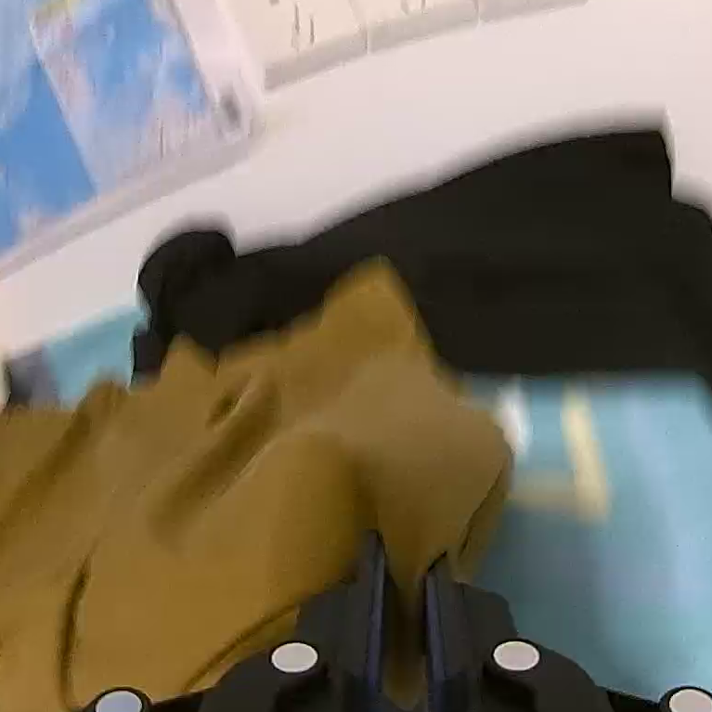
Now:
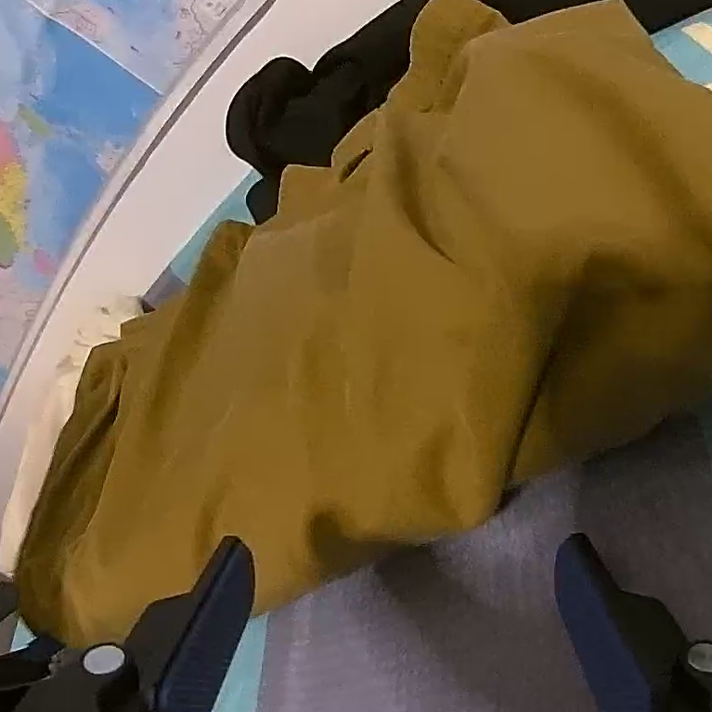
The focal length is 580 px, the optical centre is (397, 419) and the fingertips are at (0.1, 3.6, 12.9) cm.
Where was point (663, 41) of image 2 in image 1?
[539, 393]
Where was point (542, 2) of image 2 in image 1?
[466, 324]
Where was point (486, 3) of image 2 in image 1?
[412, 304]
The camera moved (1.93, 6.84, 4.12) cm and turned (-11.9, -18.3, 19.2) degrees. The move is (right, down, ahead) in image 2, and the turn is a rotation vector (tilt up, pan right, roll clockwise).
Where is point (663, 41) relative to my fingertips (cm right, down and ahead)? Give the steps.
Same point in image 1: (539, 393)
Lens distortion: too large to triangulate
Depth by eye ~ 18.4 cm
Right of the camera ~ 11.1 cm
Down from the camera ~ -15.7 cm
Offset = (right, down, depth) - fingertips = (11.1, -15.7, 18.4) - (0.1, 3.6, 12.9) = (11.0, -19.3, 5.5) cm
Is that point where the fingertips would close? no
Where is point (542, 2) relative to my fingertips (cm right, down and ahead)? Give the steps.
Same point in image 1: (466, 324)
Lens distortion: too large to triangulate
Depth by eye ~ 20.6 cm
Right of the camera ~ 6.6 cm
Down from the camera ~ -18.9 cm
Offset = (right, down, depth) - fingertips = (6.6, -18.9, 20.6) - (0.1, 3.6, 12.9) = (6.5, -22.5, 7.7) cm
Is that point where the fingertips would close? no
